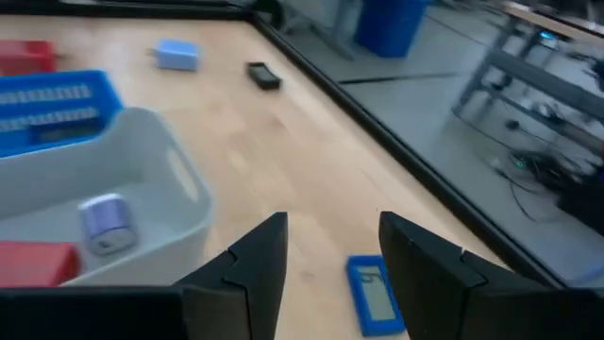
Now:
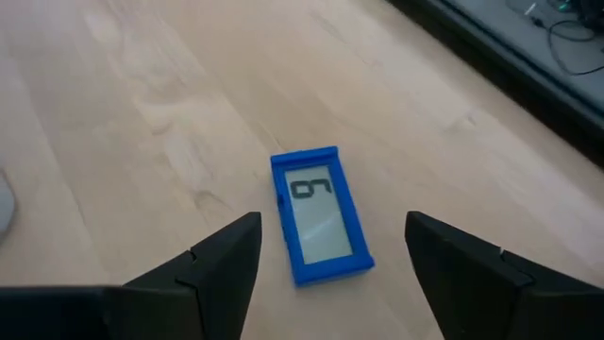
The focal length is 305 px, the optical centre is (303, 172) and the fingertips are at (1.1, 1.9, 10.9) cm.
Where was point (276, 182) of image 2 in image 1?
[351, 271]
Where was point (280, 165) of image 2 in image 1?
[353, 262]
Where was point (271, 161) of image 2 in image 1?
[348, 259]
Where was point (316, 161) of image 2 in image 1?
[372, 263]
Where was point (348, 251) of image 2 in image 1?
[393, 316]
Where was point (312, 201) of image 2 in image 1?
[372, 285]
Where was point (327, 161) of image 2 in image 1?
[378, 263]
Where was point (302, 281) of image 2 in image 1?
[367, 335]
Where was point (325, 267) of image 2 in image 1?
[382, 324]
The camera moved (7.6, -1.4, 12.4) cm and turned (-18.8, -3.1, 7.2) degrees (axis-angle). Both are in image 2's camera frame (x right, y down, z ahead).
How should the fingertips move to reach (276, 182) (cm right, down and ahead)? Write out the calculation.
Match in image 1: (351, 271)
Lens distortion: small
With the camera's turn undone = (351, 271) rotated by (18.8, 3.1, -7.2) degrees = (371, 161)
Disparity in x = 371 - 276 = 95 px
Pixels from centre = 371 - 303 = 68 px
Depth = (focal length × move right - pixels from centre × move ahead) / disparity = (305 × 7.6 - 68 × 12.4) / 95 = (2318 - 843.2) / 95 = 1474.8 / 95 = 15.5 cm
Right of the camera = (x - centre x) × depth / focal length = (276 - 303) × 15.5 / 305 = -1.4 cm
Down from the camera = (y - centre y) × depth / focal length = (182 - 172) × 15.5 / 305 = 0.5 cm
From the fingertips = (right, down, depth) - fingertips = (-1.4, 0.5, 15.5) - (1.1, 1.9, 10.9) = (-2.5, -1.4, 4.6) cm
Between the fingers? no
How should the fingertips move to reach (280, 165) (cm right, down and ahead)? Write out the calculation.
Match in image 1: (353, 262)
Lens distortion: small
With the camera's turn undone = (353, 262) rotated by (18.8, 3.1, -7.2) degrees = (372, 152)
Disparity in x = 372 - 280 = 92 px
Pixels from centre = 372 - 303 = 69 px
Depth = (focal length × move right - pixels from centre × move ahead) / disparity = (305 × 7.6 - 69 × 12.4) / 92 = (2318 - 855.6) / 92 = 1462.4 / 92 = 15.9 cm
Right of the camera = (x - centre x) × depth / focal length = (280 - 303) × 15.9 / 305 = -1.2 cm
Down from the camera = (y - centre y) × depth / focal length = (165 - 172) × 15.9 / 305 = -0.4 cm
From the fingertips = (right, down, depth) - fingertips = (-1.2, -0.4, 15.9) - (1.1, 1.9, 10.9) = (-2.3, -2.3, 5.0) cm
Between the fingers? no
